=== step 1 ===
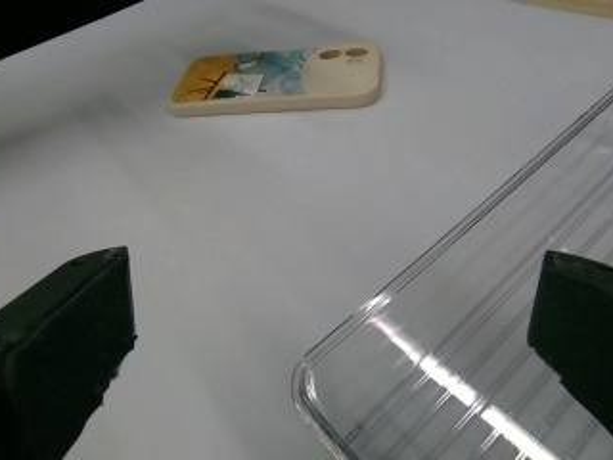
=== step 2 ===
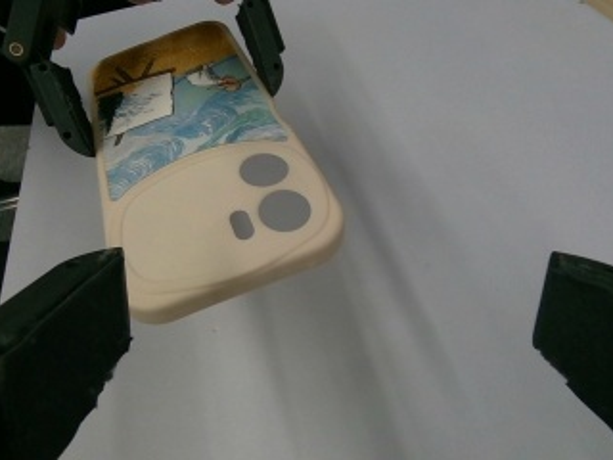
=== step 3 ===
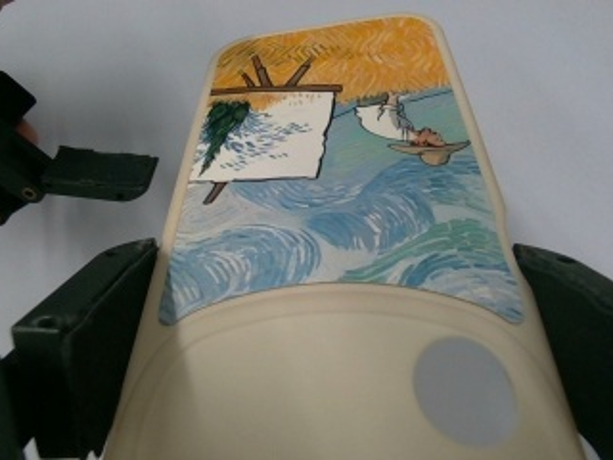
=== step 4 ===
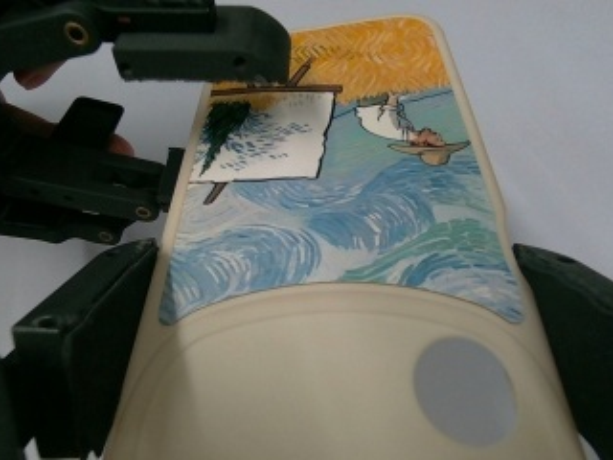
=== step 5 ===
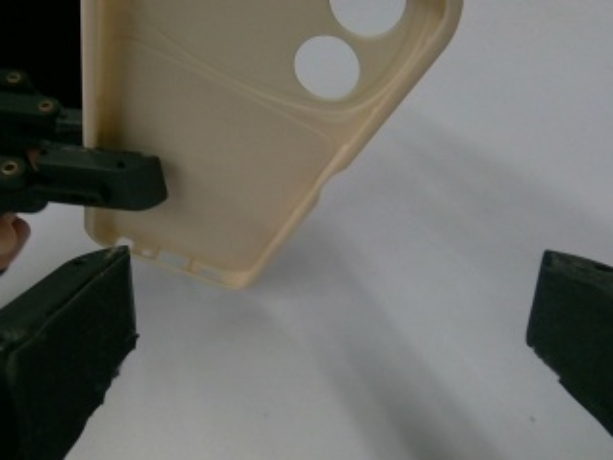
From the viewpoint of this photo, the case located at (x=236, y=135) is 13.5 centimetres away.
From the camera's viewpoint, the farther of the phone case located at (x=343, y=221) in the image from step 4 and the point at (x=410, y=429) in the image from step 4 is the phone case located at (x=343, y=221) in the image from step 4.
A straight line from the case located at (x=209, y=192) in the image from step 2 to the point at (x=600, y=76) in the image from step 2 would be 31.6 centimetres long.
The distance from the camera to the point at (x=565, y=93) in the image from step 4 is 24.1 centimetres.
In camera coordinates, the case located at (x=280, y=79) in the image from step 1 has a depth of 32.4 centimetres.
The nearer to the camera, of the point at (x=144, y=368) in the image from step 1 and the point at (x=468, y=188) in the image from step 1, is the point at (x=144, y=368) in the image from step 1.
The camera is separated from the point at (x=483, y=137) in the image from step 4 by 23.2 centimetres.
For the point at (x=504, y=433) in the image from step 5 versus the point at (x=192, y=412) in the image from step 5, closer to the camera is the point at (x=504, y=433) in the image from step 5.
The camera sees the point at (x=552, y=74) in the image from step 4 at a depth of 25.0 centimetres.
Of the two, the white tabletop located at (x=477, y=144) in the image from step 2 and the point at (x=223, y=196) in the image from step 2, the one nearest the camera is the point at (x=223, y=196) in the image from step 2.
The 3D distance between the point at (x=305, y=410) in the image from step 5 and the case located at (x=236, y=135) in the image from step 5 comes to 12.4 centimetres.
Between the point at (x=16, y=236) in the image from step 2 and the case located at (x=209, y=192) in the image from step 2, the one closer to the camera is the case located at (x=209, y=192) in the image from step 2.
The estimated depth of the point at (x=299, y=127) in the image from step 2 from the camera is 32.2 centimetres.
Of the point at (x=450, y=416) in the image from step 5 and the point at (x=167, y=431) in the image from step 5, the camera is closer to the point at (x=450, y=416) in the image from step 5.
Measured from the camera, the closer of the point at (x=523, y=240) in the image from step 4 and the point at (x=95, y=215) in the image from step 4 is the point at (x=95, y=215) in the image from step 4.
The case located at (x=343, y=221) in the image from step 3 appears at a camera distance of 8.5 centimetres.
